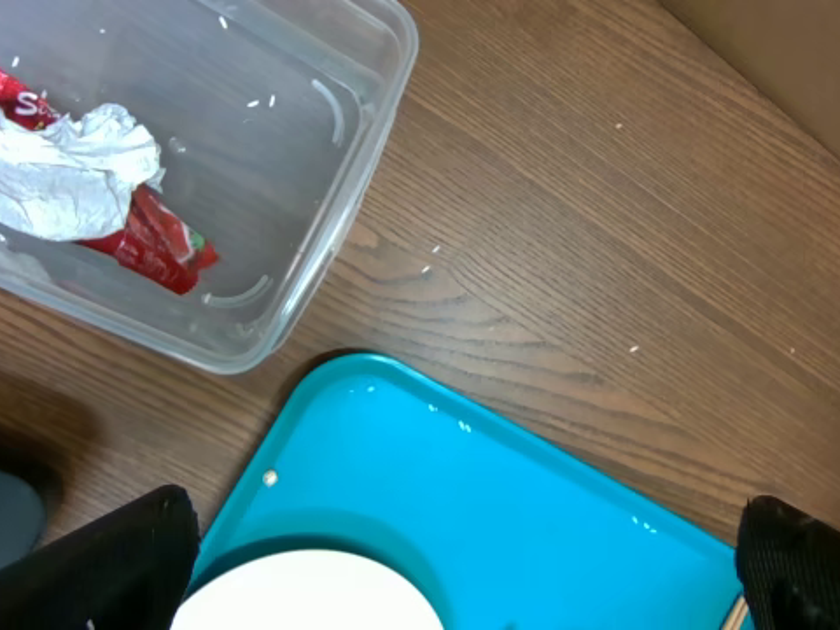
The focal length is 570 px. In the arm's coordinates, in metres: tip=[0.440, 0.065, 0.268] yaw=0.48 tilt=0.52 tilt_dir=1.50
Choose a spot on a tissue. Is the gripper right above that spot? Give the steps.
Tissue: at (53, 177)
Where the gripper would land: (342, 362)
Offset right in the picture ≈ -0.138 m
Offset up in the picture ≈ 0.093 m
Picture right, in the arm's axes = (cos(yaw), sin(yaw)) = (cos(0.48), sin(0.48)) = (0.887, 0.462)
Picture up, in the arm's axes = (-sin(yaw), cos(yaw)) = (-0.462, 0.887)
Move = offset right * picture right + offset up * picture up = -0.138 * (0.887, 0.462) + 0.093 * (-0.462, 0.887) = (-0.165, 0.019) m
New position = tip + move = (0.440, 0.065) + (-0.165, 0.019) = (0.275, 0.084) m
Length of the move = sqrt((-0.165)^2 + 0.019^2) = 0.166 m
Lined up (within 0.02 m)? 0.166 >= 0.02, so no
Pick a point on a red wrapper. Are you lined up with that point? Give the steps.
Red wrapper: at (158, 247)
Where the gripper would land: (342, 362)
Offset right in the picture ≈ -0.097 m
Offset up in the picture ≈ 0.064 m
Picture right, in the arm's axes = (cos(yaw), sin(yaw)) = (cos(0.48), sin(0.48)) = (0.887, 0.462)
Picture up, in the arm's axes = (-sin(yaw), cos(yaw)) = (-0.462, 0.887)
Move = offset right * picture right + offset up * picture up = -0.097 * (0.887, 0.462) + 0.064 * (-0.462, 0.887) = (-0.116, 0.012) m
New position = tip + move = (0.440, 0.065) + (-0.116, 0.012) = (0.324, 0.077) m
Length of the move = sqrt((-0.116)^2 + 0.012^2) = 0.117 m
Lined up (within 0.02 m)? 0.117 >= 0.02, so no
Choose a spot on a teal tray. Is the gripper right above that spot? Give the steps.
Teal tray: at (419, 487)
Where the gripper would land: (342, 362)
Offset right in the picture ≈ 0.050 m
Offset up in the picture ≈ -0.084 m
Picture right, in the arm's axes = (cos(yaw), sin(yaw)) = (cos(0.48), sin(0.48)) = (0.887, 0.462)
Picture up, in the arm's axes = (-sin(yaw), cos(yaw)) = (-0.462, 0.887)
Move = offset right * picture right + offset up * picture up = 0.050 * (0.887, 0.462) + (-0.084) * (-0.462, 0.887) = (0.083, -0.051) m
New position = tip + move = (0.440, 0.065) + (0.083, -0.051) = (0.523, 0.014) m
Length of the move = sqrt(0.083^2 + (-0.051)^2) = 0.097 m
Lined up (within 0.02 m)? 0.097 >= 0.02, so no
